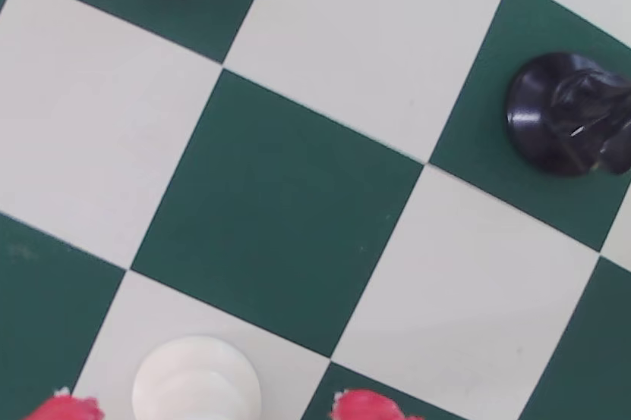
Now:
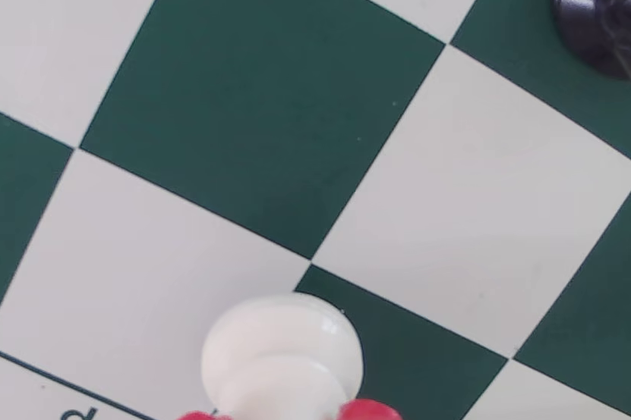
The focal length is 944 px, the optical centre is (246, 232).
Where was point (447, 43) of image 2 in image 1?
[425, 164]
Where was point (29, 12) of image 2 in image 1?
[85, 154]
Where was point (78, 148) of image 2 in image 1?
[130, 269]
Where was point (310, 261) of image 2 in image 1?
[330, 359]
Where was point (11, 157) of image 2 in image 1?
[70, 279]
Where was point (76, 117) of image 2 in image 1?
[126, 243]
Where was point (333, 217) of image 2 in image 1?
[346, 318]
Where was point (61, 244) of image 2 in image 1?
[114, 357]
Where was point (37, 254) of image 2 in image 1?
[93, 367]
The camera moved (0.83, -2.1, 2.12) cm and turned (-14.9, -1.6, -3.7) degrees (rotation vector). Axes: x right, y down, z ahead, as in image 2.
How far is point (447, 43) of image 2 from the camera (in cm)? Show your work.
Same point in image 1: (425, 164)
Lens distortion: too large to triangulate
Estimated depth ≈ 11.1 cm
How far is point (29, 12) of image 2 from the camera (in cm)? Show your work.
Same point in image 1: (85, 154)
Lens distortion: too large to triangulate
Estimated depth ≈ 10.9 cm
